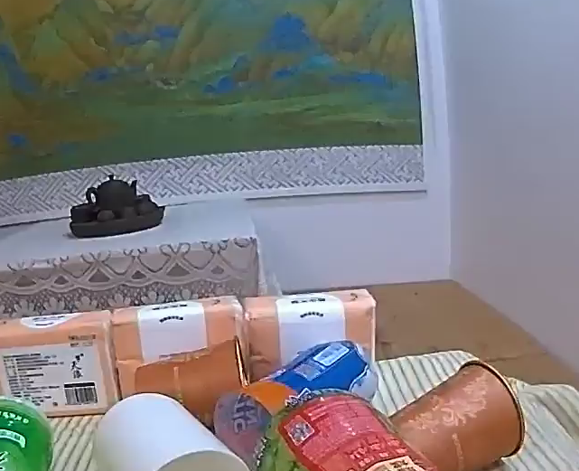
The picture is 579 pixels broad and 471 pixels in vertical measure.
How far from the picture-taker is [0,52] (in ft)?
5.42

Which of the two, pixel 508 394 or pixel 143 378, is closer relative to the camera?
pixel 508 394

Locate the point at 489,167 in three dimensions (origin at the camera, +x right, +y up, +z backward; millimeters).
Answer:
(608, 218, -1620)

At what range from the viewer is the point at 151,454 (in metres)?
0.27

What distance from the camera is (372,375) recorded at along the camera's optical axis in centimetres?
42.6

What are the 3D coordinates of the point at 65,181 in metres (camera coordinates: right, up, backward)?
(-0.741, 0.198, -1.764)

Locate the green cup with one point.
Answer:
(4, 465)

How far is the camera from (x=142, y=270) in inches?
44.45

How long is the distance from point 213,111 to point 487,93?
0.87 metres

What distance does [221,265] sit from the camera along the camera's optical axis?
1138 mm

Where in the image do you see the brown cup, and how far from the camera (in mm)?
[467, 428], 321 mm

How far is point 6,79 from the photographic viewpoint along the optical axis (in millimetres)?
1674

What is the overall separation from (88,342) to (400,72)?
1.64 metres

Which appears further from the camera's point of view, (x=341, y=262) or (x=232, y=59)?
(x=341, y=262)

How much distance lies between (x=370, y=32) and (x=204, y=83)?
23.01 inches

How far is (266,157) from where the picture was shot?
6.045ft

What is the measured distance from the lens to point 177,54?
5.722 ft

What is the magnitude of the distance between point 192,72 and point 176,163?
12.10 inches
